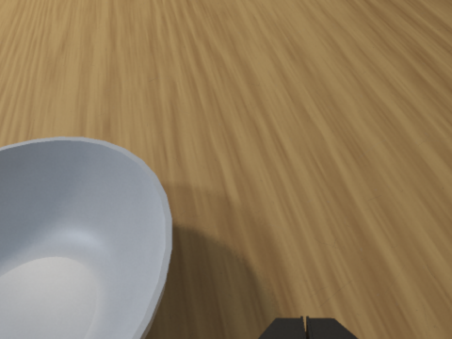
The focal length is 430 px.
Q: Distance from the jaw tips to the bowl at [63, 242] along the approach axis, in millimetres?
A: 139 millimetres
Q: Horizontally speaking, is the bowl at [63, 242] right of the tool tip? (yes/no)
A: no
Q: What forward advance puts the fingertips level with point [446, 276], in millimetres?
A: 93 millimetres
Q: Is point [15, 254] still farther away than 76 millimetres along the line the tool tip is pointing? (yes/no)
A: yes
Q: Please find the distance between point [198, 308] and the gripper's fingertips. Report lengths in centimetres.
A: 11.9 centimetres
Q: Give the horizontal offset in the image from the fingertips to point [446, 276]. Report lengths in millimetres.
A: 76 millimetres to the right
